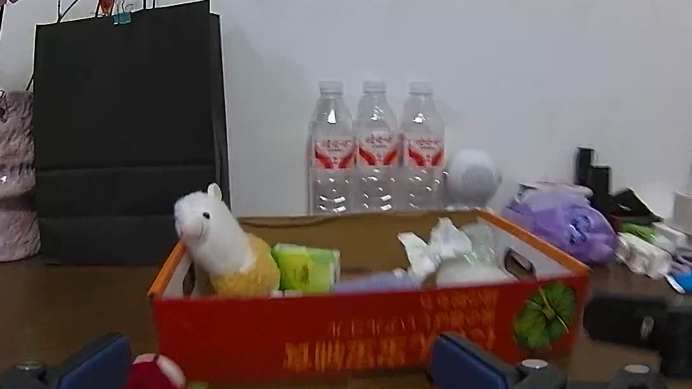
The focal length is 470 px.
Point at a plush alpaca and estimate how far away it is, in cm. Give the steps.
Pixel: (237, 260)
Edges: (198, 265), (245, 232)
Size in pixels = sqrt((245 - 198)^2 + (265 - 232)^2) = 57 px
True size ≈ 5.0 cm
Distance from the camera = focal length * true size / size in pixels = 470 * 5.0 / 57 = 41.2 cm
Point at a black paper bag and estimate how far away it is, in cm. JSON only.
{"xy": [127, 99], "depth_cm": 53.9}
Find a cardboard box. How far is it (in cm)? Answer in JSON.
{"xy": [272, 337], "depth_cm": 30.1}
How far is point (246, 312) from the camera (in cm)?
29.5
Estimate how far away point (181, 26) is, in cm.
52.0
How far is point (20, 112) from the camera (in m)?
0.559
